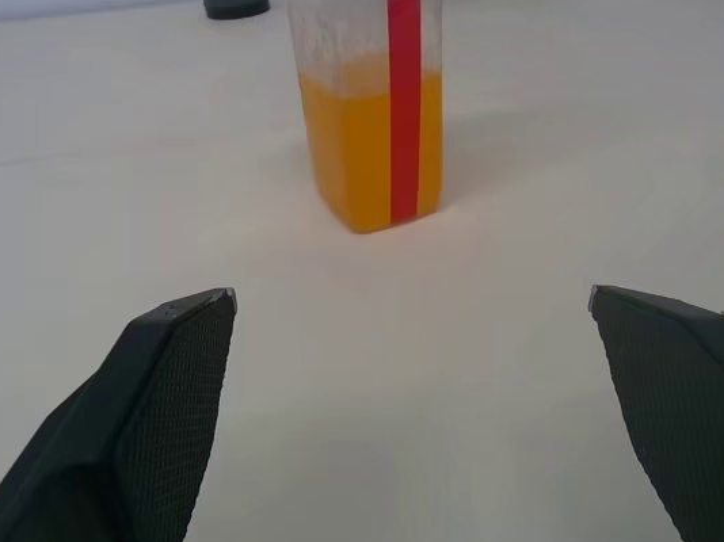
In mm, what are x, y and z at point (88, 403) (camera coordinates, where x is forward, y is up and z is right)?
(64, -16, -32)

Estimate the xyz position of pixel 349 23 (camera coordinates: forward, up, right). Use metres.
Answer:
(0.173, 0.081, -0.004)

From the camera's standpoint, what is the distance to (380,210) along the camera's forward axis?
0.218 meters

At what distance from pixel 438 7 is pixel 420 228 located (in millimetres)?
85

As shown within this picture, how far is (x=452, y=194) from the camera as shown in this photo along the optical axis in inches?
9.45

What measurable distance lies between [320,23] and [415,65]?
3.6 centimetres

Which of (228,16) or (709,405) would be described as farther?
(228,16)

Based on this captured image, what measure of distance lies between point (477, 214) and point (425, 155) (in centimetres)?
3.7

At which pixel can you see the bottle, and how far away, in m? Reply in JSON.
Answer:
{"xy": [369, 75], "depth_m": 0.184}

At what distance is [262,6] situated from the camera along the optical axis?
0.512m

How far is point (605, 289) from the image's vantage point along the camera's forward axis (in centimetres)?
10.0

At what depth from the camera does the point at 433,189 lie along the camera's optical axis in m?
0.221

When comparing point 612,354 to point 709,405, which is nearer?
point 709,405

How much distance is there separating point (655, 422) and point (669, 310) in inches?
0.68

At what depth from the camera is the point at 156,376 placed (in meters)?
0.068

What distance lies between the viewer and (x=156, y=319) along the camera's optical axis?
8.0 cm

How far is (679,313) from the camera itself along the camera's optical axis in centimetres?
7.8
